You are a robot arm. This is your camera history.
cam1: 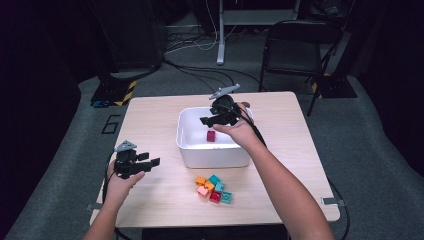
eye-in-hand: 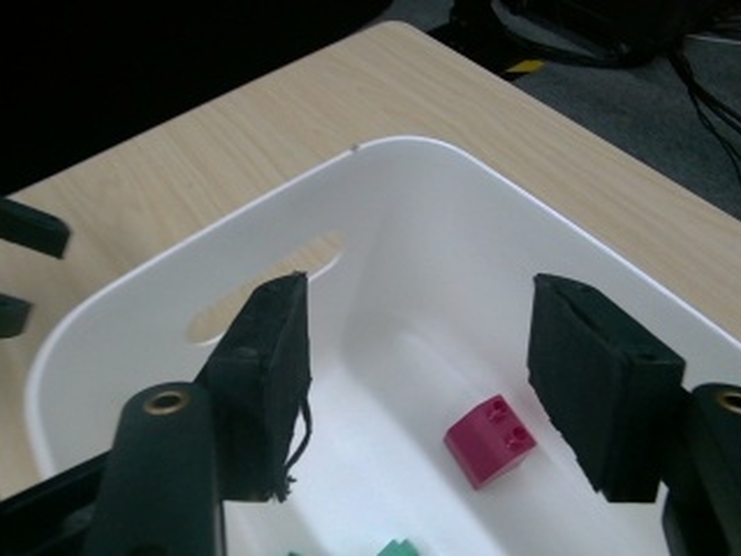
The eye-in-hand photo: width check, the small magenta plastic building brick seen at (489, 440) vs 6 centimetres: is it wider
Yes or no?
No
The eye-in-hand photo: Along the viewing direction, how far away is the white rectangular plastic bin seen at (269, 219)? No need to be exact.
About 20 centimetres from the camera.
